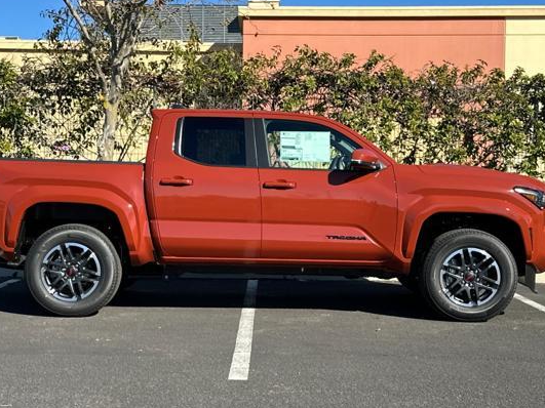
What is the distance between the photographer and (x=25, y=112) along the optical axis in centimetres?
991

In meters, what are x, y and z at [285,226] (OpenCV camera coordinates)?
(0.13, 0.21, 6.14)

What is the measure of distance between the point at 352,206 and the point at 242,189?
105cm

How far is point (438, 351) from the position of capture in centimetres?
542

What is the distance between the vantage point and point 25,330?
5850 mm

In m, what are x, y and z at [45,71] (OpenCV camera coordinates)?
(-3.61, -2.11, 10.11)

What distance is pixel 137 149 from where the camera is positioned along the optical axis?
10239mm

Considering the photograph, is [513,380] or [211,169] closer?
[513,380]

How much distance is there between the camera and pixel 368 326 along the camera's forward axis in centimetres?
622

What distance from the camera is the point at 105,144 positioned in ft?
31.8

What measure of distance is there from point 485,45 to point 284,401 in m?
22.3

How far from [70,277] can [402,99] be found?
6014 mm

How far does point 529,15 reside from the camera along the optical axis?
2388cm

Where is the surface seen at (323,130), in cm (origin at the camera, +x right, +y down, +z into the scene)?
(51, -73, 640)

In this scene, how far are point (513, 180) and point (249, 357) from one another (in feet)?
10.2

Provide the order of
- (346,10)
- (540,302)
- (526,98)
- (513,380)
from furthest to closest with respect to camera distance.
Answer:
(346,10) → (526,98) → (540,302) → (513,380)

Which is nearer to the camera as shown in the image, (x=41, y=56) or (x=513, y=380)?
(x=513, y=380)

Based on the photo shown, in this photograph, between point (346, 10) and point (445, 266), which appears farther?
point (346, 10)

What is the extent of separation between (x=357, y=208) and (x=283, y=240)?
0.76 meters

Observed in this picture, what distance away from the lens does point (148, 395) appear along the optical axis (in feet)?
14.1

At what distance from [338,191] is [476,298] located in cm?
172

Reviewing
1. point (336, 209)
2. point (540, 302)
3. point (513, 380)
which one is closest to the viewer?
point (513, 380)

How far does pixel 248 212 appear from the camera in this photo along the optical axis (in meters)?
6.11
